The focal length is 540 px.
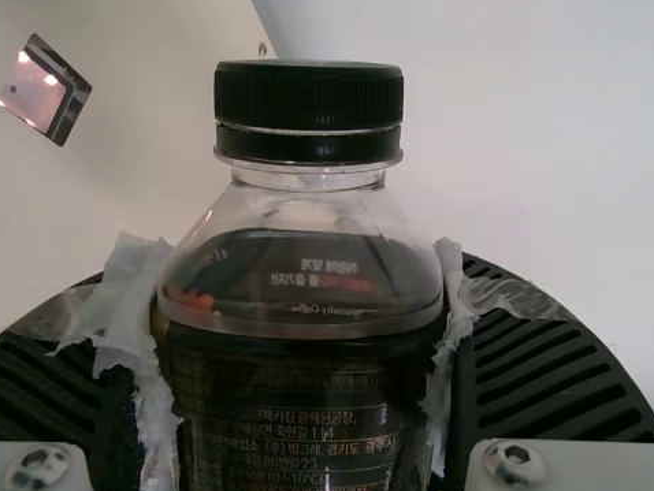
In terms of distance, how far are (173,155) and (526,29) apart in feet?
1.228

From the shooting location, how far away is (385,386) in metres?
0.091

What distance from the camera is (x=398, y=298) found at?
0.094 m

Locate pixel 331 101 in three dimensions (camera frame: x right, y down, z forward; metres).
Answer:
(0.001, -0.025, 0.093)

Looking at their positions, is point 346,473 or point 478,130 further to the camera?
point 478,130

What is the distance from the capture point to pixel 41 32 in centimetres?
35.4

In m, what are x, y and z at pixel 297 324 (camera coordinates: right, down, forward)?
(-0.005, 0.013, 0.089)

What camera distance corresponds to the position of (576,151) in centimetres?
66.9

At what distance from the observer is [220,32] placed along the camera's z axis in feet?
1.794

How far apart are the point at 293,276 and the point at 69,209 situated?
1.264ft

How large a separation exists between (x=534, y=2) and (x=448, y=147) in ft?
0.855

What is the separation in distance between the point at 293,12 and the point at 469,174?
1.096ft

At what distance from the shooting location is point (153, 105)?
0.482 meters

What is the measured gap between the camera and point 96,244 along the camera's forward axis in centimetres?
46.4

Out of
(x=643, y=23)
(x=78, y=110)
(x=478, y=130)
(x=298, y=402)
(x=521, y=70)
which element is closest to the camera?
(x=298, y=402)

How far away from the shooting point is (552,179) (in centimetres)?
72.7

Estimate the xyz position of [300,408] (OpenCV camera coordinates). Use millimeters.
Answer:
(-4, 28, 90)

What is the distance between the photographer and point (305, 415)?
0.090 metres

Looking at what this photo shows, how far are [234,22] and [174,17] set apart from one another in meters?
0.102

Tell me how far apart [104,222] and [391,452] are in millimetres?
426

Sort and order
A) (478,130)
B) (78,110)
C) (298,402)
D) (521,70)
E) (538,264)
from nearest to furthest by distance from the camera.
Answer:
1. (298,402)
2. (78,110)
3. (521,70)
4. (478,130)
5. (538,264)

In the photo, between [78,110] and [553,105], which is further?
[553,105]
